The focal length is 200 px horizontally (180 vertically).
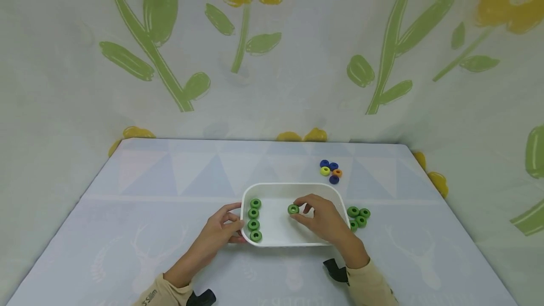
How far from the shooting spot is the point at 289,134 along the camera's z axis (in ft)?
2.320

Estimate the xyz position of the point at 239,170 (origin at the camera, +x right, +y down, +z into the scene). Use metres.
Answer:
(-0.103, 0.061, 0.603)

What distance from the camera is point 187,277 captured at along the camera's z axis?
1.121ft

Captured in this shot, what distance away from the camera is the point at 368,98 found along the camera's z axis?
2.016 feet

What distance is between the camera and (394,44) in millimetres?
496

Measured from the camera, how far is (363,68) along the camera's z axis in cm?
53.8

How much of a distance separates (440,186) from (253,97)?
0.639m

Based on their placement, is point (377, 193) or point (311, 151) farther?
point (311, 151)

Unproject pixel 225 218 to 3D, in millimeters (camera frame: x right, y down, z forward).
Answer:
(-107, 163, 442)

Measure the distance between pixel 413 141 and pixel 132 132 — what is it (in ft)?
3.139

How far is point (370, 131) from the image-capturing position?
0.718 m

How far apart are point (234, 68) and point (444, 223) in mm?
715

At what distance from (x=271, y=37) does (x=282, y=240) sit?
1.712 ft

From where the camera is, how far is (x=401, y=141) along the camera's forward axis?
29.82 inches

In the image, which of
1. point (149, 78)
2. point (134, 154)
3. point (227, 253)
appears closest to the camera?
point (227, 253)

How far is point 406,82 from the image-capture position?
588 mm

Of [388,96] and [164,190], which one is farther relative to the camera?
[388,96]

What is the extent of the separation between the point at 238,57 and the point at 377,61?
1.183 feet

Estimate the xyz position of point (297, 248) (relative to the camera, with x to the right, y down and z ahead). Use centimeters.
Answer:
(5.3, 24.2, 45.1)

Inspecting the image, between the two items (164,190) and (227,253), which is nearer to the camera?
(227,253)

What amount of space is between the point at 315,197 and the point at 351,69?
38.6 centimetres

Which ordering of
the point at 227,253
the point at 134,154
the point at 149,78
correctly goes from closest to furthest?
1. the point at 227,253
2. the point at 149,78
3. the point at 134,154

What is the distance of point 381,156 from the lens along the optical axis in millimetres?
690
